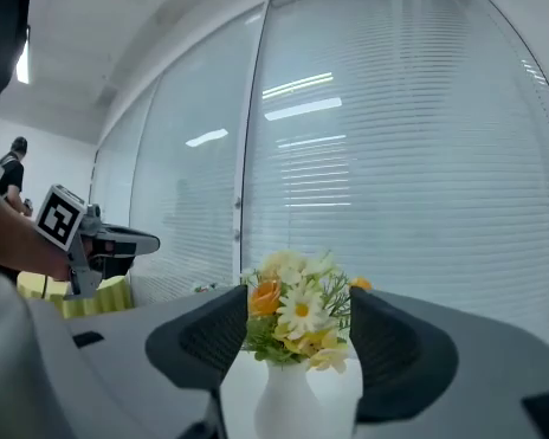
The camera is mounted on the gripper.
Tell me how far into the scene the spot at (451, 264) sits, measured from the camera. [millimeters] Depth: 287 millimeters.
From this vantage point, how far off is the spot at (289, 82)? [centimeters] The camera is 49.1 centimeters from the spot at (289, 82).
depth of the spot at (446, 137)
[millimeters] About 274 millimeters from the camera.
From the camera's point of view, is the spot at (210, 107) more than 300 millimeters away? Yep
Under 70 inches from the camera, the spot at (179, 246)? Yep
